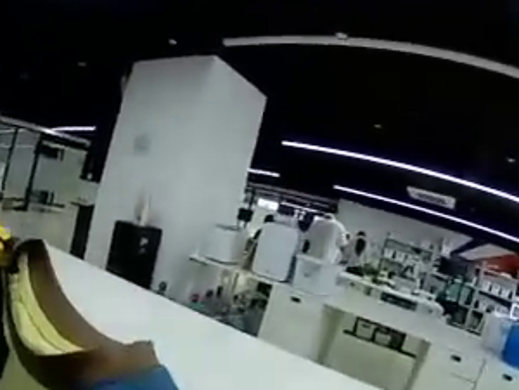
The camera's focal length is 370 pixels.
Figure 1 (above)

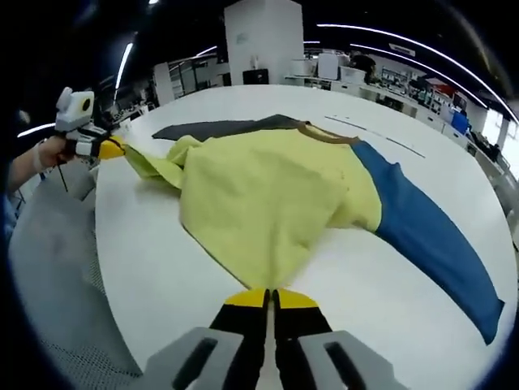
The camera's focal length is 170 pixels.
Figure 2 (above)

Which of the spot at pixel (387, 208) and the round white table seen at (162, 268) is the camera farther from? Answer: spot at pixel (387, 208)
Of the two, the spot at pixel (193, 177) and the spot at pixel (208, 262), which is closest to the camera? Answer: spot at pixel (208, 262)
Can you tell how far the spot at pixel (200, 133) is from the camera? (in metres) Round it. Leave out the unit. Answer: 0.4
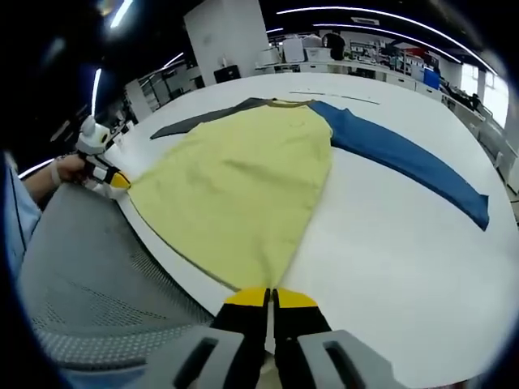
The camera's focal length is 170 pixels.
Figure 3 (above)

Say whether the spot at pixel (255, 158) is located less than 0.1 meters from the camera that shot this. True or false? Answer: false
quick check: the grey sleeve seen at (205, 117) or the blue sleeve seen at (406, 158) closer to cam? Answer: blue sleeve
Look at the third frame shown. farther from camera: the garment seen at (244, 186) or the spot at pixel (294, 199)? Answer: garment seen at (244, 186)
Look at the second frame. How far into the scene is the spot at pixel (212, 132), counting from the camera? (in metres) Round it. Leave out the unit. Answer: 0.4
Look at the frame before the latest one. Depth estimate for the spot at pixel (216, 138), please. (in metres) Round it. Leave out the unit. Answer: 0.3
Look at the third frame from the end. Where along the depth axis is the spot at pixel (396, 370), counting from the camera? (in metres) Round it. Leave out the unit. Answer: 3.5
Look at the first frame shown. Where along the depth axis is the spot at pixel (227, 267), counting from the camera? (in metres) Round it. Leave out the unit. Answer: 2.7
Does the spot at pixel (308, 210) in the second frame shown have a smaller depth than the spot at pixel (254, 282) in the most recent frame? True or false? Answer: false
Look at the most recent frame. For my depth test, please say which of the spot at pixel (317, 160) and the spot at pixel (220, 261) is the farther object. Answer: spot at pixel (317, 160)
